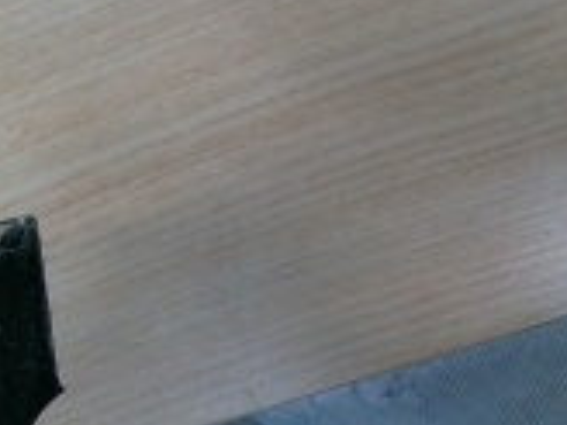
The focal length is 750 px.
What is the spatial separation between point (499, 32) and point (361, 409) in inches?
3.99

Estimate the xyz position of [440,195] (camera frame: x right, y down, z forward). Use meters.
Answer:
(0.024, -0.003, 0.112)

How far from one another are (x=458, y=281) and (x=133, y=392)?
5.8 centimetres

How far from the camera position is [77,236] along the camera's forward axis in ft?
0.400

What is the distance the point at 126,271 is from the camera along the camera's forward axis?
0.402 ft

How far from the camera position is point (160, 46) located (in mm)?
112

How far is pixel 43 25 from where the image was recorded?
0.113 m

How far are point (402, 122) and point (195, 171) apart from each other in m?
0.032

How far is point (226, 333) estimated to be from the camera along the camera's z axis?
0.405 feet

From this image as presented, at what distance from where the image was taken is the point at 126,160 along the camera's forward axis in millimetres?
117

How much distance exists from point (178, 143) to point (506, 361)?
0.302 ft

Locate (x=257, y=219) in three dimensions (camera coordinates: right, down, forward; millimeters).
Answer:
(-4, 1, 117)

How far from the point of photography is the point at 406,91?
10.9 centimetres

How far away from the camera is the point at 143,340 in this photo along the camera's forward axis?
126 millimetres

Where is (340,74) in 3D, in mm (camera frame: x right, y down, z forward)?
(9, -20, 109)

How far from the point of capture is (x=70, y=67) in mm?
114

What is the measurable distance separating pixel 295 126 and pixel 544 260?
4.3 cm
